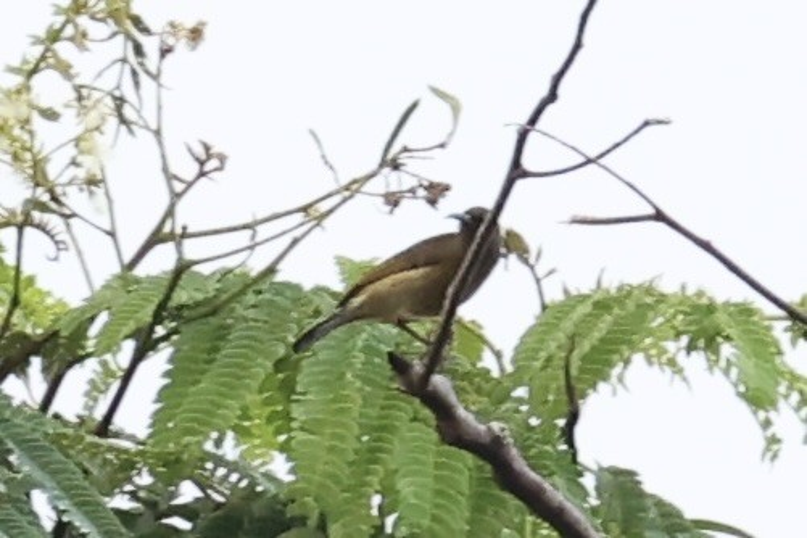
Which one's nearer, the bird at pixel (413, 281) or the bare twig at pixel (571, 403)? The bare twig
camera to the thin twig at pixel (140, 350) distance pls 4.0ft
I'm wondering whether the bird at pixel (413, 281) is less wide than 0.2ft. Answer yes or no. Yes
Need the thin twig at pixel (140, 350)'s length. 0.3ft
Which thing is bigger actually, the bare twig at pixel (571, 403) or the bird at pixel (413, 281)? The bird
